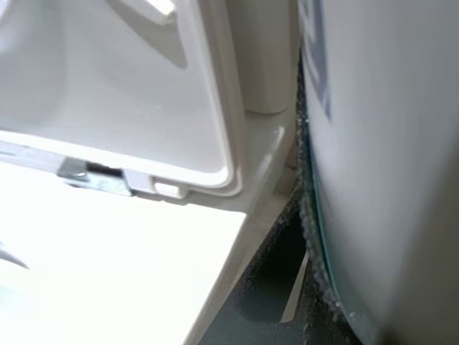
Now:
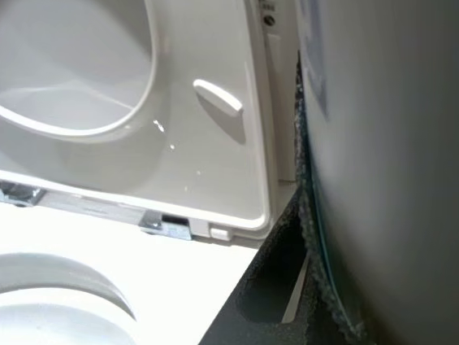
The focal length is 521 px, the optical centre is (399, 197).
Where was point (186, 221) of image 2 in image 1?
[120, 173]
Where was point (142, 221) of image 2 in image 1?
[61, 170]
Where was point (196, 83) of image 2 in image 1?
out of view
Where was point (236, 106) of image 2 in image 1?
[164, 8]
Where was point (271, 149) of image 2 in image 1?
[227, 75]
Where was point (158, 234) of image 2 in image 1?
[86, 187]
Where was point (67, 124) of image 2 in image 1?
out of view
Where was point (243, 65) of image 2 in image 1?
out of view
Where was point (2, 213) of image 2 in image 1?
out of view
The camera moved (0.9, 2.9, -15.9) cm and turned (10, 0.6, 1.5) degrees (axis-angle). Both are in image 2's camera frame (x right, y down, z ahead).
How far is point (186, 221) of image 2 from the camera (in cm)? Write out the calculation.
Match in image 1: (120, 173)
Lens distortion: small
Corrected for the turn = (120, 173) rotated by (-10, -0.6, -1.5) degrees = (111, 272)
Disparity in x = 111 - 186 = -75 px
Pixels from centre = 111 - 399 = -288 px
Depth = (focal length * move right - pixels from centre * move ahead) / disparity = (521 * 0.9 - (-288) * (-15.9)) / (-75) = (468.9 - 4579.2) / (-75) = -4110.3 / (-75) = 54.8 cm
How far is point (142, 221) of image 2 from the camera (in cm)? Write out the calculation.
Match in image 1: (61, 170)
Lens distortion: small
Corrected for the turn = (61, 170) rotated by (-10, -0.6, -1.5) degrees = (51, 271)
Disparity in x = 51 - 142 = -91 px
Pixels from centre = 51 - 399 = -348 px
Depth = (focal length * move right - pixels from centre * move ahead) / disparity = (521 * 0.9 - (-348) * (-15.9)) / (-91) = (468.9 - 5533.2) / (-91) = -5064.3 / (-91) = 55.7 cm
